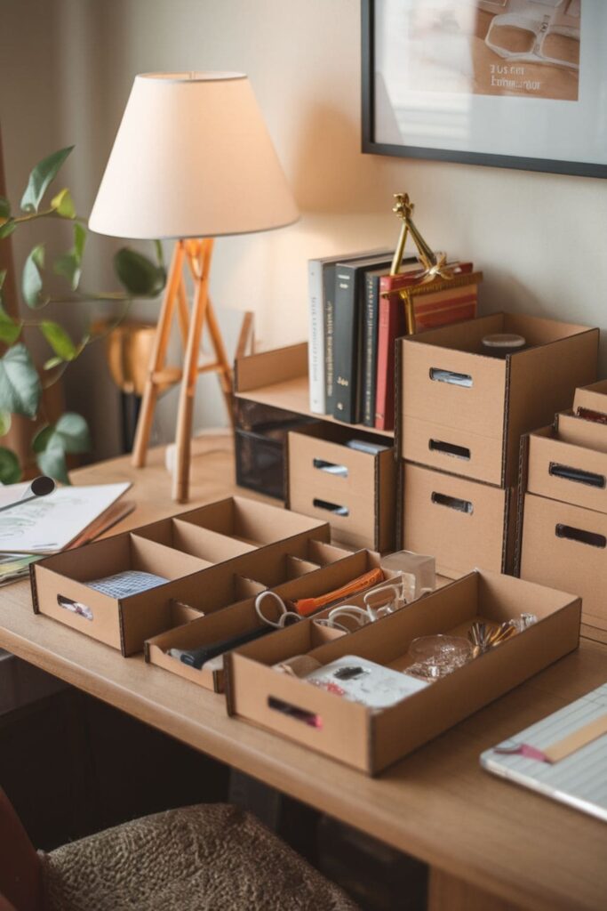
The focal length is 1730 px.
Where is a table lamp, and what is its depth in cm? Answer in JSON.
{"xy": [191, 204], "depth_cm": 207.6}
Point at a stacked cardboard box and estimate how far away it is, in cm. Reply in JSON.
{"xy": [477, 430], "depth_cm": 192.0}
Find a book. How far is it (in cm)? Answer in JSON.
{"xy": [350, 335], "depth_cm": 206.0}
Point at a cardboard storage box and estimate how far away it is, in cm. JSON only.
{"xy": [389, 650], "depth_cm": 176.2}
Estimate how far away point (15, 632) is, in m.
1.836
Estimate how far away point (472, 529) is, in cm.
195.1
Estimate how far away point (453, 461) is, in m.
1.951
